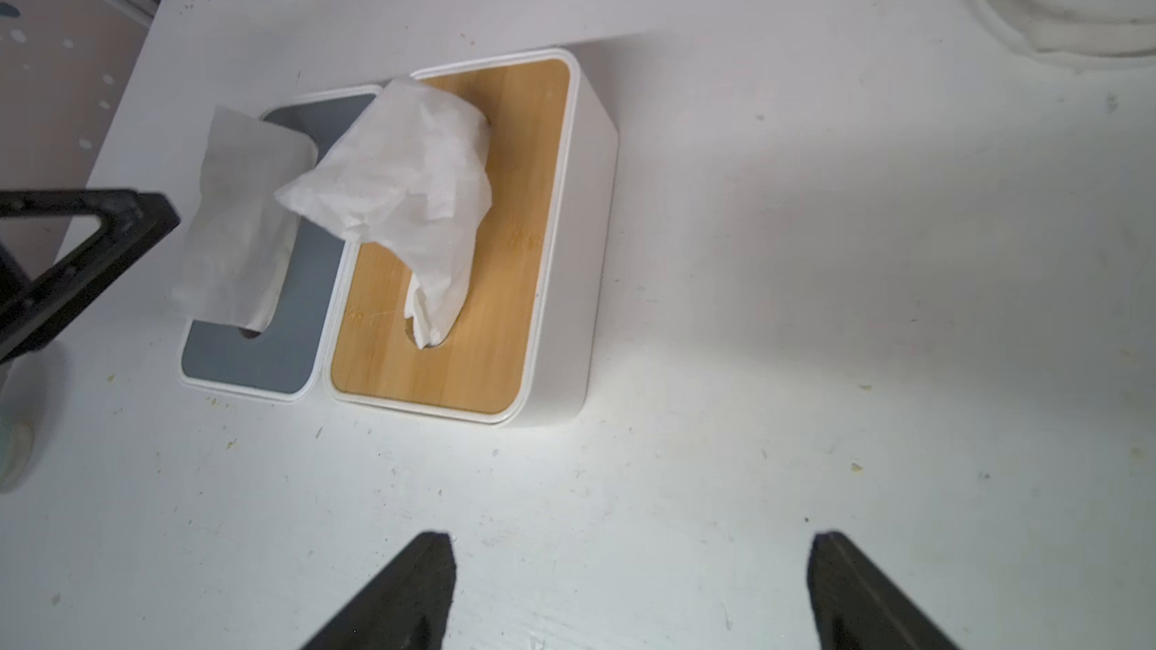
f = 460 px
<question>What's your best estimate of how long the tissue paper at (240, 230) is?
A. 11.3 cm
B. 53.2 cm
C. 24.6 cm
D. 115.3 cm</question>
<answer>A</answer>
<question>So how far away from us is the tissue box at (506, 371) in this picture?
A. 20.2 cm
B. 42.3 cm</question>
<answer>A</answer>
